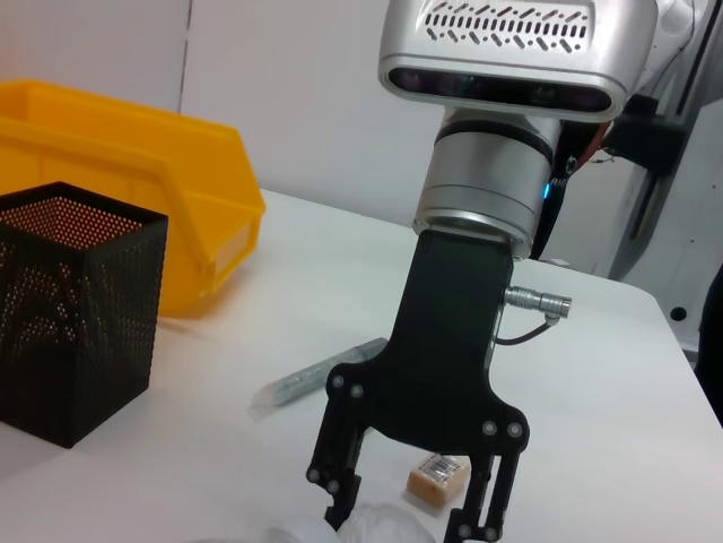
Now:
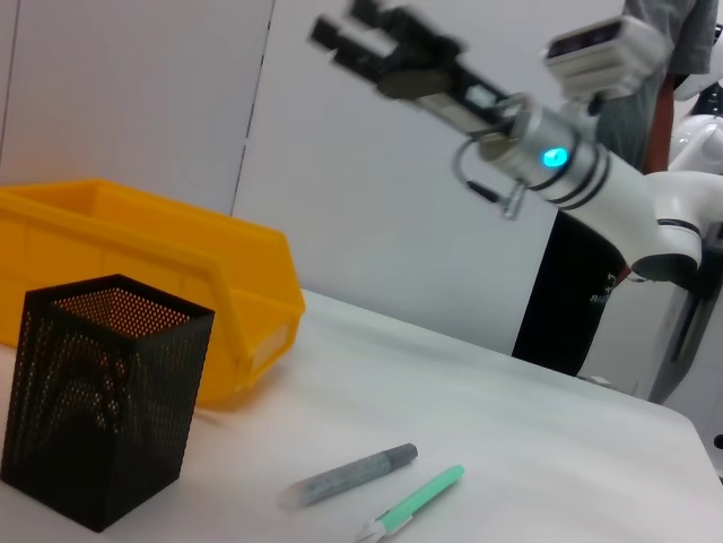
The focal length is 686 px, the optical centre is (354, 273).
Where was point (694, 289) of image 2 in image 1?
[651, 166]
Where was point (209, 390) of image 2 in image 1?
[172, 298]
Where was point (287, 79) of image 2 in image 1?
out of view
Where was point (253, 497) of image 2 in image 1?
[226, 400]
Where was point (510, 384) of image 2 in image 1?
hidden
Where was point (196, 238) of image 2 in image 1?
[142, 139]
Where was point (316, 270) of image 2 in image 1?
[275, 169]
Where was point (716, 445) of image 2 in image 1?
[673, 317]
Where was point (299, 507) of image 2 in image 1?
[274, 407]
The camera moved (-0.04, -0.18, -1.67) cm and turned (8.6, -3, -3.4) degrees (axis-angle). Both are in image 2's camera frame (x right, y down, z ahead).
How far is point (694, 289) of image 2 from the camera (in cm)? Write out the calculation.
Same point in image 1: (651, 166)
Lens distortion: small
Corrected for the turn = (651, 166) rotated by (-8.6, 3, 3.4) degrees = (694, 288)
Disparity in y = 288 - 289 = -1 px, too small to triangulate
Estimated depth ≈ 186.9 cm
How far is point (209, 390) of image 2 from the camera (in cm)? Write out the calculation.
Same point in image 1: (172, 298)
Lens distortion: small
Corrected for the turn = (172, 298) rotated by (-8.6, 3, 3.4) degrees = (203, 392)
Disparity in x = 203 - 209 = -6 px, too small to triangulate
Estimated depth ≈ 49.9 cm
